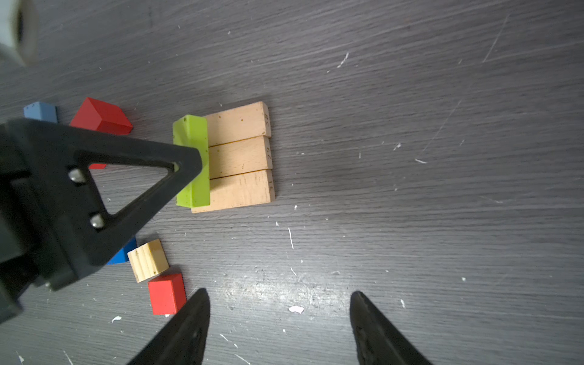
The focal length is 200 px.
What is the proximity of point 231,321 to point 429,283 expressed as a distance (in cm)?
16.7

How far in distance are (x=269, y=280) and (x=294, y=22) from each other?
19.8 cm

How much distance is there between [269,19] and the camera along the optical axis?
0.163m

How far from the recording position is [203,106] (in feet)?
0.608

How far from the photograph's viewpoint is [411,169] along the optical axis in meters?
0.142

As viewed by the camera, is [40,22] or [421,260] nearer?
[421,260]

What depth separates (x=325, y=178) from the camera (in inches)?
6.27

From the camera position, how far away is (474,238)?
13.5 centimetres

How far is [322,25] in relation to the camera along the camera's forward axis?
0.153 meters

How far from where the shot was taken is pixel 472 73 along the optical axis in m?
0.129

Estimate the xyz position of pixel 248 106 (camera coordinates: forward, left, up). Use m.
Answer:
(0.159, 0.026, 0.055)

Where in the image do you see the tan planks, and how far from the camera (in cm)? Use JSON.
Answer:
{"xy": [240, 158], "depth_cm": 16.4}

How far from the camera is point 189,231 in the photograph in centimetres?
19.8

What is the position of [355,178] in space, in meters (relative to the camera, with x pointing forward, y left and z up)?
(0.153, -0.055, 0.003)

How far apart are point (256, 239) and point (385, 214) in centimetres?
10.5

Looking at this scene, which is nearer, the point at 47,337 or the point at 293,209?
the point at 293,209

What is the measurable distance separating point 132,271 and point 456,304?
29.5cm

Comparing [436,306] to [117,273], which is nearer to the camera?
[436,306]
